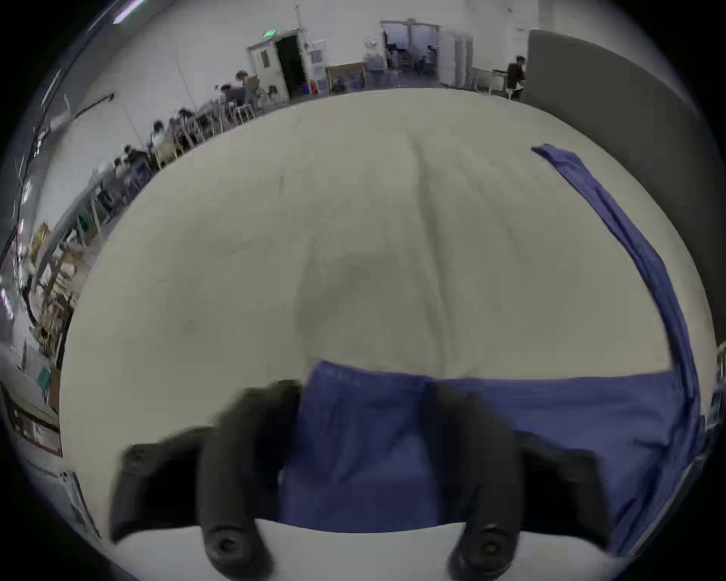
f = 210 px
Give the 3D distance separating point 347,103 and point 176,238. 564 millimetres.
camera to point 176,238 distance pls 392 millimetres.
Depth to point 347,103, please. 431 millimetres.
